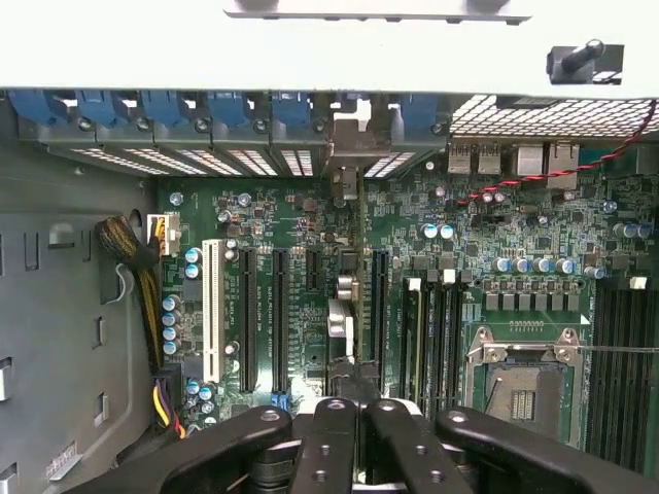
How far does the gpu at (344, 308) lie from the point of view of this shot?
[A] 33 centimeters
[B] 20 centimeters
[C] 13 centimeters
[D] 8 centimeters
[B] 20 centimeters
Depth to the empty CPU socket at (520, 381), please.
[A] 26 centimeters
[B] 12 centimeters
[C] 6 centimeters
[A] 26 centimeters
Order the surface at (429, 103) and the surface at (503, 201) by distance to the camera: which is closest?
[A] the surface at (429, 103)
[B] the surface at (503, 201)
[A] the surface at (429, 103)
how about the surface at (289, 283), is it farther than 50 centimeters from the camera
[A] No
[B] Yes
[A] No
